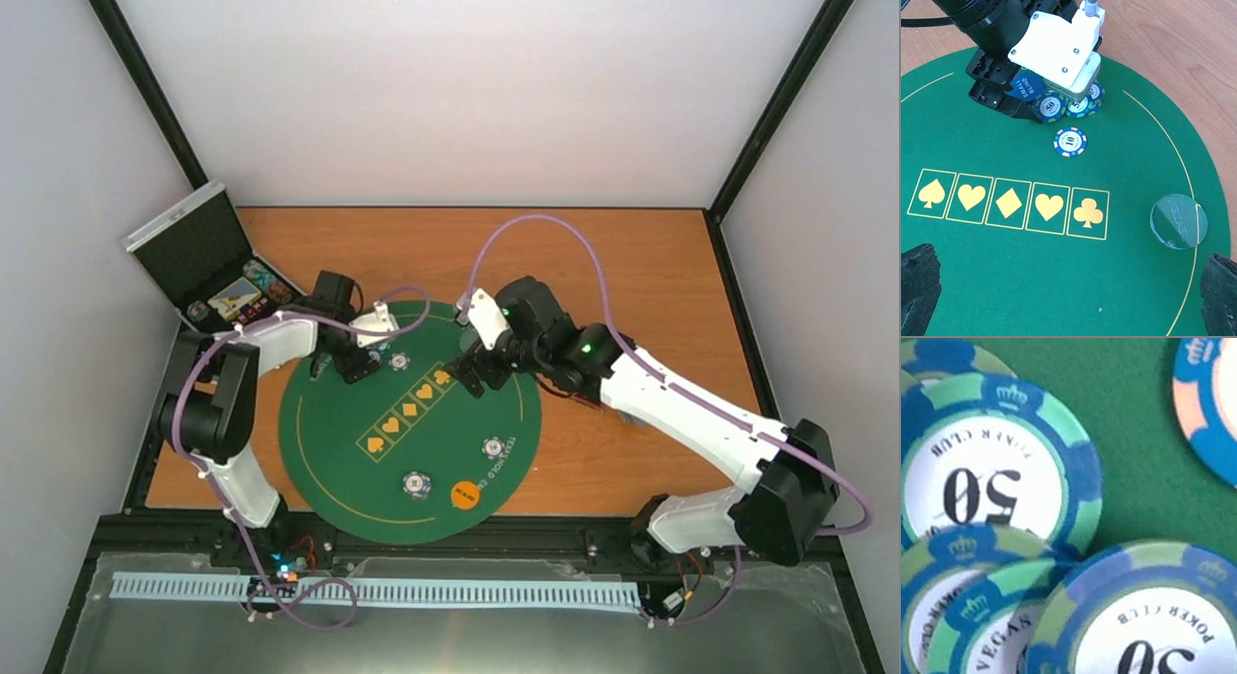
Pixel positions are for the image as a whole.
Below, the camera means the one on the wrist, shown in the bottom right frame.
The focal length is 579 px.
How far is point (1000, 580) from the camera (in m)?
0.091
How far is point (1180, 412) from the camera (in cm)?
9.2
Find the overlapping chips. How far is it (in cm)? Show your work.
Location: (994, 470)
Opposite edges: (975, 374), (985, 522)
Apparent size = √((985 − 975)² + (522 − 374)²) = 148 px
Physical size ≈ 2.4 cm
Distance = focal length × physical size ÷ apparent size = 579 × 2.4 ÷ 148 = 9.4 cm
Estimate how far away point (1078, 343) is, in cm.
9.7
